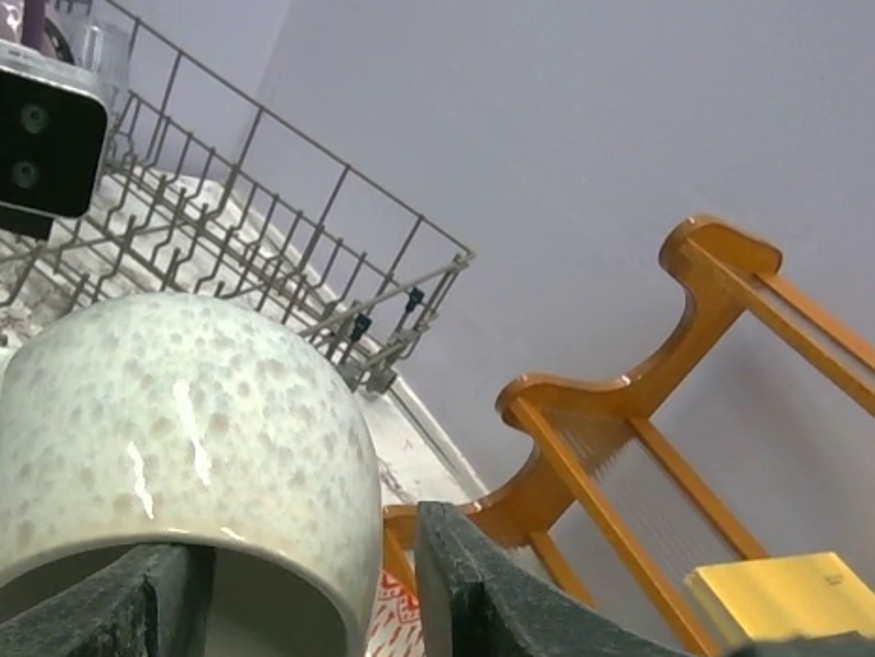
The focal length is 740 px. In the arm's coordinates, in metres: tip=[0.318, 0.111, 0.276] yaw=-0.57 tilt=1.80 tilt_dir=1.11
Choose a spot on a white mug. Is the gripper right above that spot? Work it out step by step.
White mug: pixel (160, 417)
Where the gripper would land: (315, 512)
Gap right in the image ≈ -0.036 m
Gap up in the image ≈ -0.005 m, ignoring height (the point only appears above the landing spot because of the viewpoint)
Image right, in the arm's axes = (cos(yaw), sin(yaw)) = (cos(-0.57), sin(-0.57)) = (0.842, -0.540)
Image up, in the arm's axes = (-sin(yaw), cos(yaw)) = (0.540, 0.842)
Move = gap right × image right + gap up × image up = -0.036 × (0.842, -0.540) + (-0.005) × (0.540, 0.842) = (-0.033, 0.015) m
Goal = tip + move = (0.318, 0.111) + (-0.033, 0.015) = (0.285, 0.126) m
Distance to move = √((-0.033)² + 0.015²) = 0.036 m
Lined up (within 0.02 m)? 0.036 ≥ 0.02, so no
